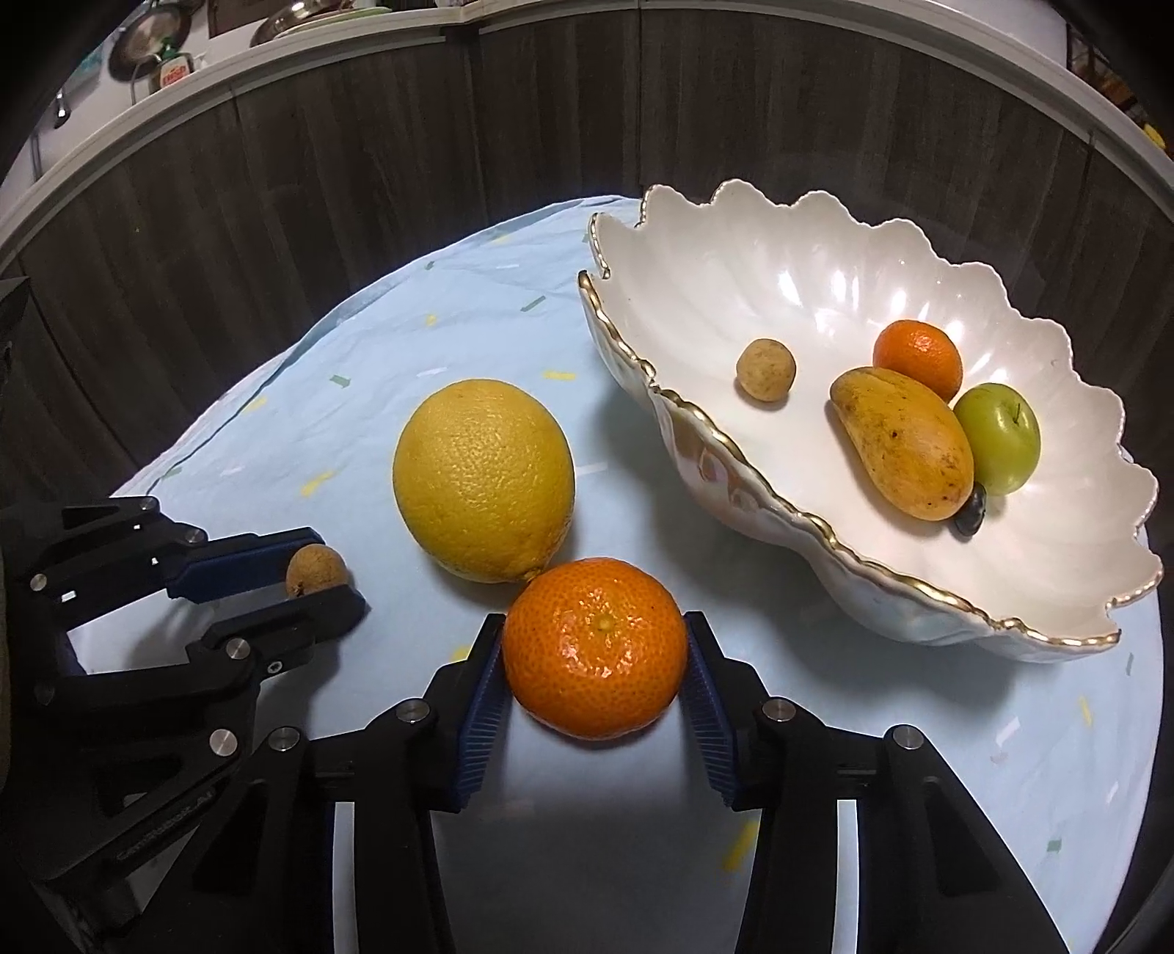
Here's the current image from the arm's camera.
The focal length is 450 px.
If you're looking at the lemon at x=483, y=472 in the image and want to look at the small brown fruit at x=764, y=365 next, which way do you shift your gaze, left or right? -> right
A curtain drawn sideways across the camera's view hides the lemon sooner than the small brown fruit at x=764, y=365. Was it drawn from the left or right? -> left
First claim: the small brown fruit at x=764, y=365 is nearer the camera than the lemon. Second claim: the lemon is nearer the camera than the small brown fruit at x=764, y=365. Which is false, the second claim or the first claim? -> the first claim
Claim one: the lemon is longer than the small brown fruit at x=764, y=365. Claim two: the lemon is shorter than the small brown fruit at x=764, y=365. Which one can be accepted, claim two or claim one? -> claim one
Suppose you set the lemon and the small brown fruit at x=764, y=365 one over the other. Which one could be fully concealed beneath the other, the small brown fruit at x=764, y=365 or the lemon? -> the small brown fruit
